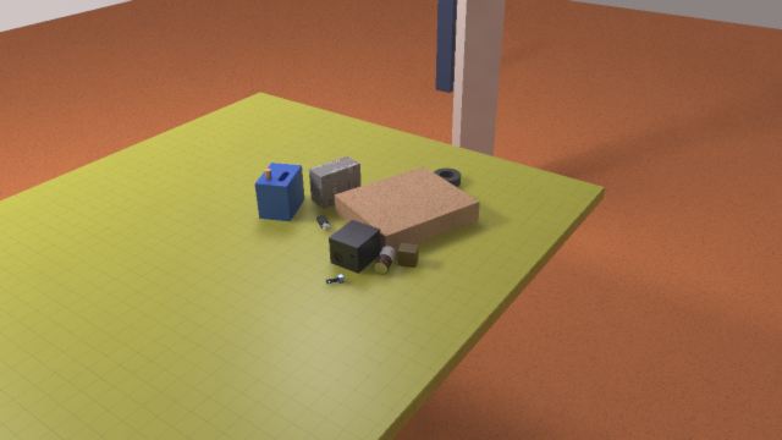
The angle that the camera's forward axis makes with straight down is 59°.
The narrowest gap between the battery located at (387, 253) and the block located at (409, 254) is 0.008 meters.
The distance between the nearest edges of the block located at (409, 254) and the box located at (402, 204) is 0.019 meters.
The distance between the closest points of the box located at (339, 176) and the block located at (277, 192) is 0.015 meters.
